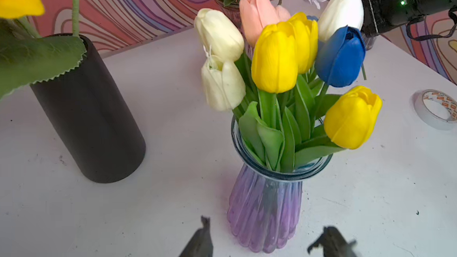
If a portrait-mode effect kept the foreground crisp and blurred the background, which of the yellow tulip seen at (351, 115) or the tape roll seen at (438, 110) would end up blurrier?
The tape roll.

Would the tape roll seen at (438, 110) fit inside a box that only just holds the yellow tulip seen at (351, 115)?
No.

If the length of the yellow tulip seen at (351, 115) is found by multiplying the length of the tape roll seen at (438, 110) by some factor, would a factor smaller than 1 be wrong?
No.

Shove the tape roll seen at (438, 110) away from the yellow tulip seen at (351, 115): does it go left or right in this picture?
Right.

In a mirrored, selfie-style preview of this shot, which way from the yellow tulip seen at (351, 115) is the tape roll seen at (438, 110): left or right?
Left.

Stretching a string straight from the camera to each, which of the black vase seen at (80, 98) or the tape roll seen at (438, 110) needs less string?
The black vase.

